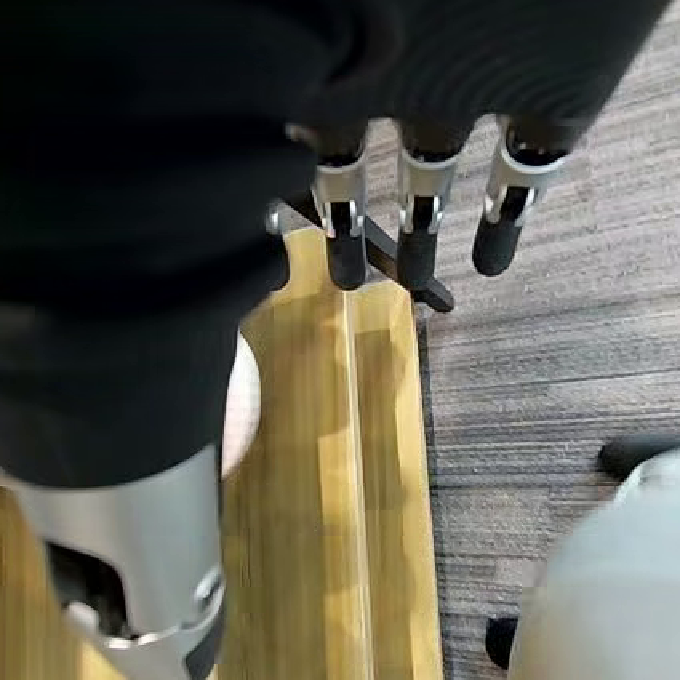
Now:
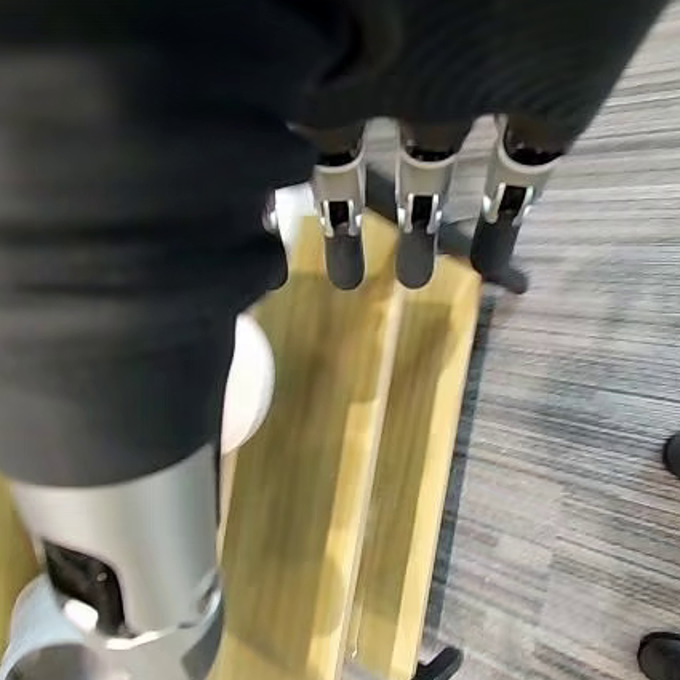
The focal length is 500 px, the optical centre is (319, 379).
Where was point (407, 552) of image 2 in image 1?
[408, 610]
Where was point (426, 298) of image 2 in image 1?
[362, 325]
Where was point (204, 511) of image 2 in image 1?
on the gripper
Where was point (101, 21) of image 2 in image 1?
on the gripper
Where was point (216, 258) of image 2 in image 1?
on the gripper
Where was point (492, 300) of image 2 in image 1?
[422, 322]
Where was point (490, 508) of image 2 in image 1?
[475, 536]
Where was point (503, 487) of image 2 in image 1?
[483, 510]
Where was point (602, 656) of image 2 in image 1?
hidden
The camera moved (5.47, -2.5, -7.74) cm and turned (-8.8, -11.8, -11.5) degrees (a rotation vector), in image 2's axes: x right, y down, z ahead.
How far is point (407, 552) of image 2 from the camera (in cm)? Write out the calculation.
Same point in image 1: (408, 610)
Lens distortion: small
With the camera's turn undone = (408, 610) rotated by (8.8, 11.8, 11.5) degrees = (469, 554)
Parallax in x = 469 − 407 = 62 px
Pixels from centre = 469 − 319 = 150 px
Depth = (focal length × move right − pixels from centre × move ahead) ÷ parallax = (500 × 5.47 − 150 × (-7.74)) ÷ 62 = (2735 − (-1161)) ÷ 62 = 3896 ÷ 62 = 62.8 cm
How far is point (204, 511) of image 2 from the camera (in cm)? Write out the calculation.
Same point in image 1: it moves with the camera, so can't triangulate
Estimated depth ≈ 7.4 cm
